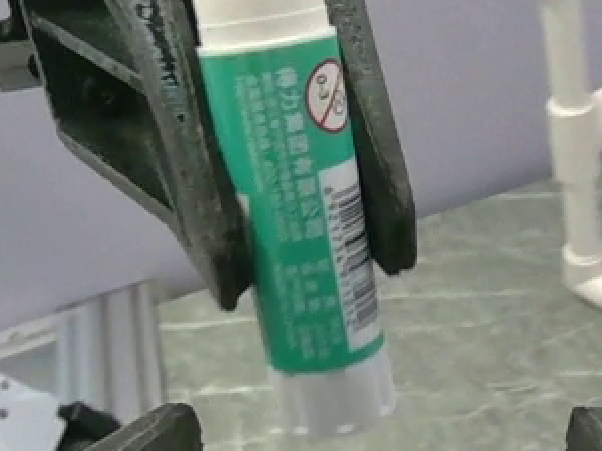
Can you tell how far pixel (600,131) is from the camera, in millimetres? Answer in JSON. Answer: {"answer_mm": 601}
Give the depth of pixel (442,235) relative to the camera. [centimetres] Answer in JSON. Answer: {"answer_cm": 80}
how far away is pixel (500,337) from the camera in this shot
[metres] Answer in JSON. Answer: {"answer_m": 0.69}
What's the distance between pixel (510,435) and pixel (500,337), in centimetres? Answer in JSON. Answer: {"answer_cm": 10}
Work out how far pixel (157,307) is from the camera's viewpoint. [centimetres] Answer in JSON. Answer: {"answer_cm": 82}
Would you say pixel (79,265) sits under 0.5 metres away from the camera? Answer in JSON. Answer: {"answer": false}
